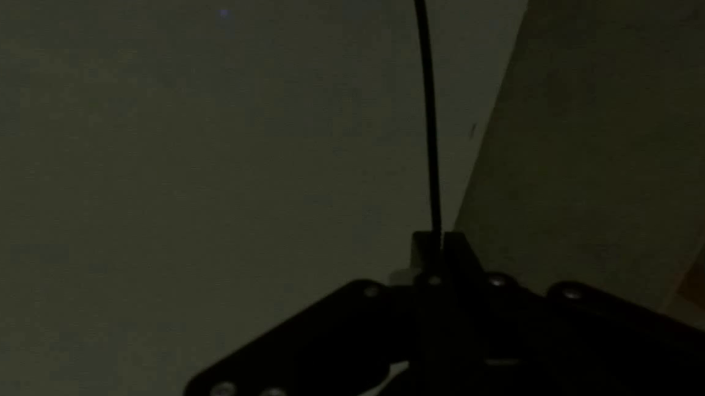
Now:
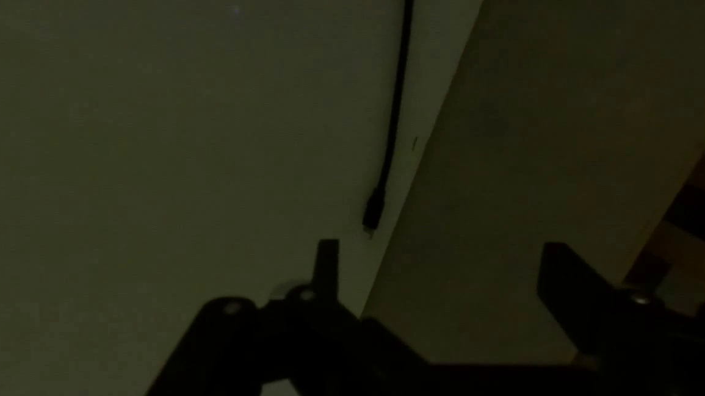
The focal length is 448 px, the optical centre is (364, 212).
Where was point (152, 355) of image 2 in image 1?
hidden
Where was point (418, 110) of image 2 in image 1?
[474, 96]
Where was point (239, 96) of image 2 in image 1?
[283, 102]
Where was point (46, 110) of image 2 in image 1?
[83, 138]
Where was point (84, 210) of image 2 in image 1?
[131, 239]
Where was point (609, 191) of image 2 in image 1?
[681, 161]
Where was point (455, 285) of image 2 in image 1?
[522, 278]
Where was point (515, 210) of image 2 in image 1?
[582, 193]
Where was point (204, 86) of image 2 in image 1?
[245, 95]
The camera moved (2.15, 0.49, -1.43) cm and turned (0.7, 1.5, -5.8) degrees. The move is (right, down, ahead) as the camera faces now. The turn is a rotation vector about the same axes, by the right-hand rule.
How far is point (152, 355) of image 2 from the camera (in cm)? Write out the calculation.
Match in image 1: hidden, so can't triangulate
Depth by eye ~ 23.9 cm
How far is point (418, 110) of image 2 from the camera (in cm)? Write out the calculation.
Match in image 1: (474, 96)
Lens distortion: small
With the camera's turn undone = (474, 96) rotated by (-0.7, -1.5, 5.8) degrees = (472, 114)
Disparity in x = 472 - 418 = 54 px
Pixels from centre = 472 - 364 = 108 px
Depth = (focal length * move right - pixels from centre * move ahead) / disparity = (448 * 2.15 - 108 * (-1.43)) / 54 = (963.2 - (-154.44)) / 54 = 1117.64 / 54 = 20.7 cm
